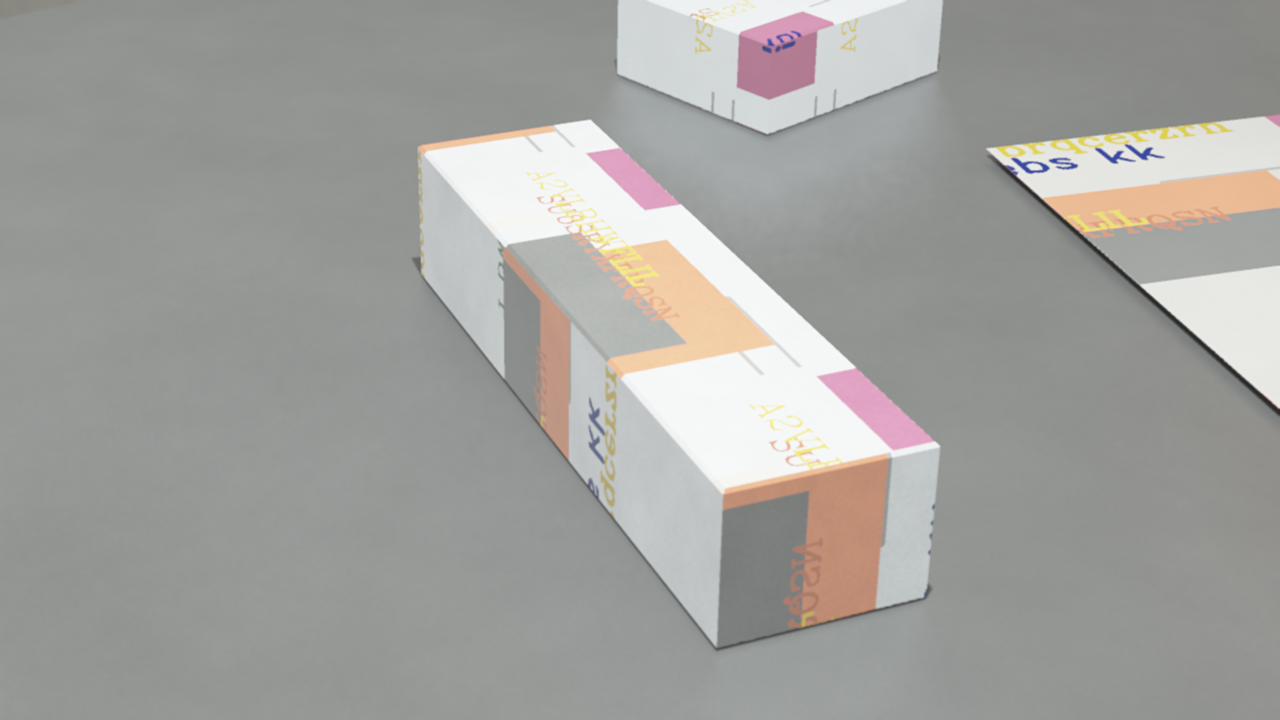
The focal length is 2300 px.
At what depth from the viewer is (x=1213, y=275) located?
23.53 inches

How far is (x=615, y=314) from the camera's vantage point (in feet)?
1.63

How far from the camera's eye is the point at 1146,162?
2.171 ft

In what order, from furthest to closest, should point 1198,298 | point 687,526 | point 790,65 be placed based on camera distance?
point 790,65 > point 1198,298 > point 687,526

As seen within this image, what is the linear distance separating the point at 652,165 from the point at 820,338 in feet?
0.60

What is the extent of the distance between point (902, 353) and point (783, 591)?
12.5 cm

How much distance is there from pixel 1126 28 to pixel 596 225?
299 millimetres

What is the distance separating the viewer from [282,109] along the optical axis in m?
0.69

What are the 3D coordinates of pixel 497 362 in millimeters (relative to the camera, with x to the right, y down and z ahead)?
(-34, 1, 548)

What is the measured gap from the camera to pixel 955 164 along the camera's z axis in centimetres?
66.4

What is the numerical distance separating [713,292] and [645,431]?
5.3 centimetres

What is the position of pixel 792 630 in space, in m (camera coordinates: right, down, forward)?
(0.030, 0.054, 0.458)

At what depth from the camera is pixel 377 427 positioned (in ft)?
1.73

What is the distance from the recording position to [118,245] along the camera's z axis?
1.991 ft

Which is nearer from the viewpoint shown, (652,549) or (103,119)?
(652,549)

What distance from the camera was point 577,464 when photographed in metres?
0.51

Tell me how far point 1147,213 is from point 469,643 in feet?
0.87

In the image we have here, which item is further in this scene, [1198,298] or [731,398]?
[1198,298]

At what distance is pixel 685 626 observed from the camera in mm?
459

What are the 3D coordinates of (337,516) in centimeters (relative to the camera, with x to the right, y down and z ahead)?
(-6.5, 3.4, 49.2)

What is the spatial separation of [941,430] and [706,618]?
101 mm

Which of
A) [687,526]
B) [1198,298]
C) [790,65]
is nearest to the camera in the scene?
[687,526]
